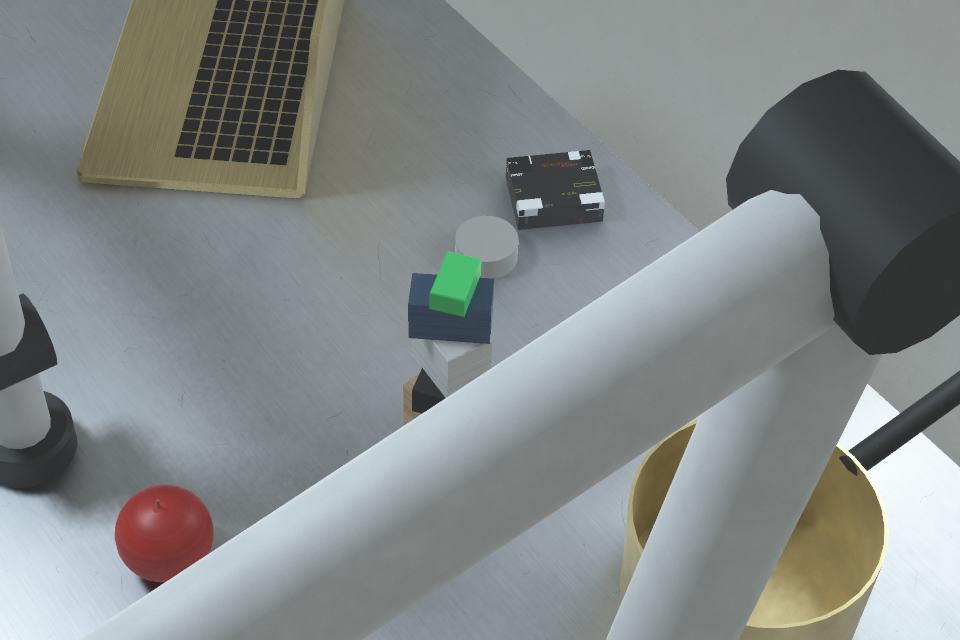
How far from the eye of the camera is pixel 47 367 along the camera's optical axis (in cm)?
143.8

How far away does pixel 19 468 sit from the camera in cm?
148.9

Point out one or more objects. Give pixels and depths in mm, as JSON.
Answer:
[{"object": "block", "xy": [447, 322], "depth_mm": 1434}, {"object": "cylinder", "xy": [489, 244], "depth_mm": 1676}]

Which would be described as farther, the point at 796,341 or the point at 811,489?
the point at 811,489

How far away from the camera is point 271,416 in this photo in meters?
1.570

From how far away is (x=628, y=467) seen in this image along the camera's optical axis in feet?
5.062

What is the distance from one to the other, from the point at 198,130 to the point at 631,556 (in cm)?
68.1

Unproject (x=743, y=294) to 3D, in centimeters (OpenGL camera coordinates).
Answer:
(11.9, 1.2, -80.8)

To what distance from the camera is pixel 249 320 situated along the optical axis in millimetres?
1641

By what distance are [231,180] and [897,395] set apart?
4.133ft

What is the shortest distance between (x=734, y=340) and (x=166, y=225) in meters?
1.004

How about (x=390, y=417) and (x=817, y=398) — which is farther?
(x=390, y=417)

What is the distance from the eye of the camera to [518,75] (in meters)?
1.868

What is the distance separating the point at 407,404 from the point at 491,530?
0.736 metres

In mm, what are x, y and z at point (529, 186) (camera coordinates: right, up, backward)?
(48, 129, -1722)

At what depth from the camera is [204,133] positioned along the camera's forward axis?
5.851 ft

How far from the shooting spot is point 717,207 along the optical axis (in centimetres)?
287.3

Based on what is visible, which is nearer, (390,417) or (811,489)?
(811,489)
